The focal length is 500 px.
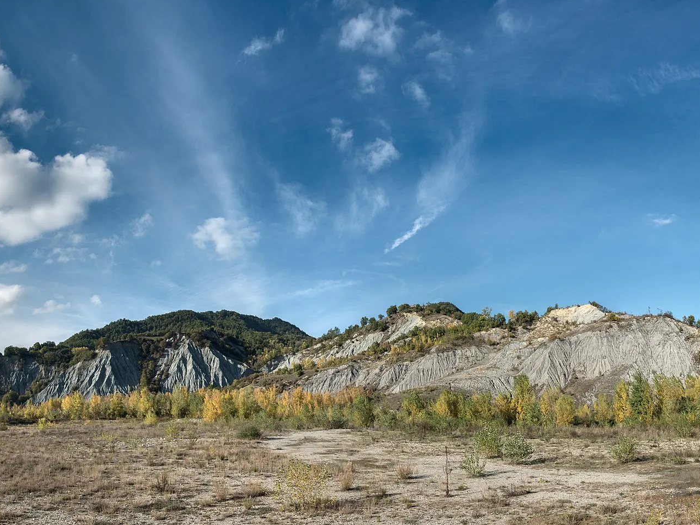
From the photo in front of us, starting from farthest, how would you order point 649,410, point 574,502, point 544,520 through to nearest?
point 649,410 → point 574,502 → point 544,520

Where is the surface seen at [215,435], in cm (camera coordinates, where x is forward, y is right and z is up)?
(5470, -1544, -1970)

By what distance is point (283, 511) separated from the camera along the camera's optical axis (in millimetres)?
17936

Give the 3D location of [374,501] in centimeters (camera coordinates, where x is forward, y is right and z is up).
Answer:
(1933, 85, -930)

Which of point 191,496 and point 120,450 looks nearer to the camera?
point 191,496

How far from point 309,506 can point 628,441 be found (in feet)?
72.9

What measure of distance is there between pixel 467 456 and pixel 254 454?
15240 mm

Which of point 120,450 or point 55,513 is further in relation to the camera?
point 120,450

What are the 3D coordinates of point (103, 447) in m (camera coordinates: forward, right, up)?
(40.88, -21.37, -16.06)

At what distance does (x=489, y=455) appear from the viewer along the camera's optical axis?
3377cm

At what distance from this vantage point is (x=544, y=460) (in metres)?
33.1

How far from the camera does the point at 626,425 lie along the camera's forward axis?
5783 cm

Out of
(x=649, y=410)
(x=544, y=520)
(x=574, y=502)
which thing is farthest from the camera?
(x=649, y=410)

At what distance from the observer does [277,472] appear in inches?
1078

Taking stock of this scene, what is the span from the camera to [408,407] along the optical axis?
6983 centimetres

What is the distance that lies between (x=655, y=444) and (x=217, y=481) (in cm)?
3533

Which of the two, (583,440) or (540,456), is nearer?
(540,456)

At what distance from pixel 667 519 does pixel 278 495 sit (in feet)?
43.9

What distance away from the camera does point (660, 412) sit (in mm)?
63574

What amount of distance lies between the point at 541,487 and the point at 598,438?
2770 cm

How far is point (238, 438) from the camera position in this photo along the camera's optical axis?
53.2 m

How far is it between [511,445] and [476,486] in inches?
381

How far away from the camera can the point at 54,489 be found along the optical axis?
69.4 ft
